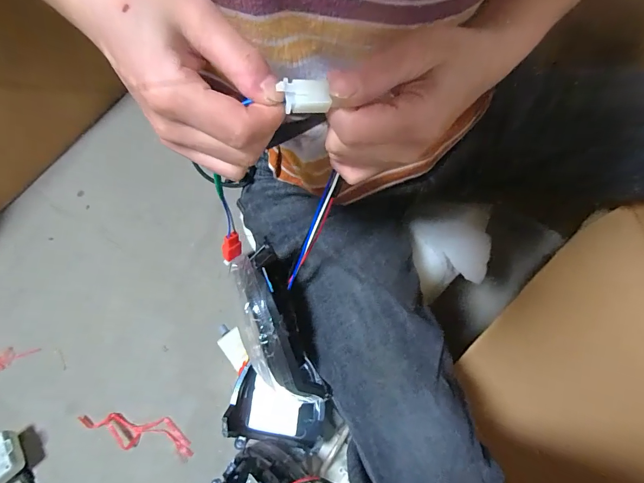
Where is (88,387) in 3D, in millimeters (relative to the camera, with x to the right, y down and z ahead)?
(-479, 299, 673)

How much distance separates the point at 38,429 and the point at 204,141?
77.6 centimetres

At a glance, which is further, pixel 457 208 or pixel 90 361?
pixel 90 361

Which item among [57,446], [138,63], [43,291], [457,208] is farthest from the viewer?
[43,291]

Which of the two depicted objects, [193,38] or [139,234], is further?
[139,234]

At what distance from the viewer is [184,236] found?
2.805 ft

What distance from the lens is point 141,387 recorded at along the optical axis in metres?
0.67

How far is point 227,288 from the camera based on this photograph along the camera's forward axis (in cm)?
82.3

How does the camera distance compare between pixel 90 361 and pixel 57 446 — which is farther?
pixel 90 361

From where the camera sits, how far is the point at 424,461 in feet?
0.84

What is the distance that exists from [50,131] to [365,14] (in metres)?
1.12

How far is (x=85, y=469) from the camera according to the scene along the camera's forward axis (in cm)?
60.1

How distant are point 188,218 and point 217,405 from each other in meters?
0.45

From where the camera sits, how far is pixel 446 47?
0.605 ft

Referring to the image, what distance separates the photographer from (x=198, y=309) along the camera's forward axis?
2.581ft

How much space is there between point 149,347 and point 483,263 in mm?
655

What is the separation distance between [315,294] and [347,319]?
0.126ft

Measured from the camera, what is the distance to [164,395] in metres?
0.67

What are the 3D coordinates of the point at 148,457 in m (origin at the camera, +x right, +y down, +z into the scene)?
(-0.334, 0.416, 0.635)

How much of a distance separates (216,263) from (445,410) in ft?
2.17

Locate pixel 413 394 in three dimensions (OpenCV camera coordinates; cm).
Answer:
(7.1, 12.1, 28.2)

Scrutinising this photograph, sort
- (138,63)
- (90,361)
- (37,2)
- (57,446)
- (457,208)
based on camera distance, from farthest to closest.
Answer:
(37,2) → (90,361) → (57,446) → (457,208) → (138,63)

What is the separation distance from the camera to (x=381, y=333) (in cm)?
30.7
